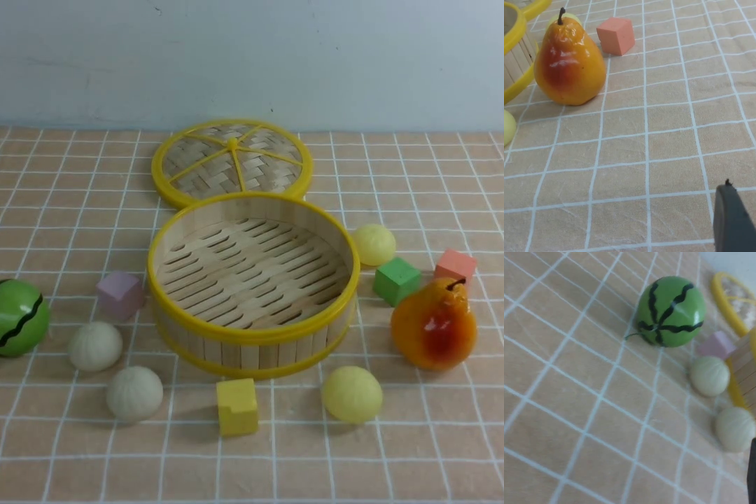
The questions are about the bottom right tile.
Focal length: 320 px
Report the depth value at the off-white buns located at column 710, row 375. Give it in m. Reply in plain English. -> The range from the camera to the off-white buns located at column 710, row 375 is 0.359 m.
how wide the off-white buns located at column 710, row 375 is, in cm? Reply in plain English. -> A grasp on the off-white buns located at column 710, row 375 requires a jaw opening of about 4.6 cm.
